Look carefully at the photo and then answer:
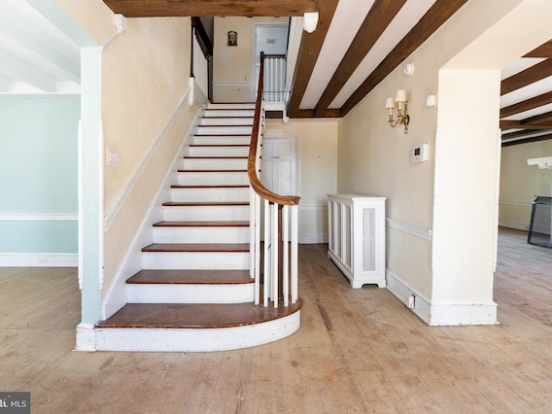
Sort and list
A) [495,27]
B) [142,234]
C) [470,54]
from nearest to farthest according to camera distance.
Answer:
[495,27], [470,54], [142,234]

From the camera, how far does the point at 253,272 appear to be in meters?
2.45

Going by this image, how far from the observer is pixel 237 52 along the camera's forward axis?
22.4 feet

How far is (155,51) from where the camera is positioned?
2.95 meters

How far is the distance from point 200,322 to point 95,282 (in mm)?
771

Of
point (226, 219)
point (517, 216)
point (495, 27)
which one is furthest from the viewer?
point (517, 216)

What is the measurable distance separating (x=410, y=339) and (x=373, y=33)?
2.50m

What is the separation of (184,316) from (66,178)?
3.21 m

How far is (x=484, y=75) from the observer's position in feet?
8.11

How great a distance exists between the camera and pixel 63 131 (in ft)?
13.4

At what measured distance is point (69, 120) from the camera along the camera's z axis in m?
4.09

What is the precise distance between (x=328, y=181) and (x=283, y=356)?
14.7 feet

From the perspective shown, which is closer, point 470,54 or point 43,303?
point 470,54

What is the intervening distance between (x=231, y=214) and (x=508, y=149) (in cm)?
915

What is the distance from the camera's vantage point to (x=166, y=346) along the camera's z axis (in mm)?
2046

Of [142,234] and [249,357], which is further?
[142,234]

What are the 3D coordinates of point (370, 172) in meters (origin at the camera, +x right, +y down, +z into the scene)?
(1.29, -0.47, 4.13)

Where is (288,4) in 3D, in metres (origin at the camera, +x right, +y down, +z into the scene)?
(0.08, -1.43, 2.13)

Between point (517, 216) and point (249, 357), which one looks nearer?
point (249, 357)

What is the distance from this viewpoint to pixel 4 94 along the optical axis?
3833 mm

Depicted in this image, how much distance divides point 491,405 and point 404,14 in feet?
8.74

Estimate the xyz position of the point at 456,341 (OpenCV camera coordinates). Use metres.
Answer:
(1.35, 1.01, 2.27)

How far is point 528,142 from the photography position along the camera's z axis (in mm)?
7901
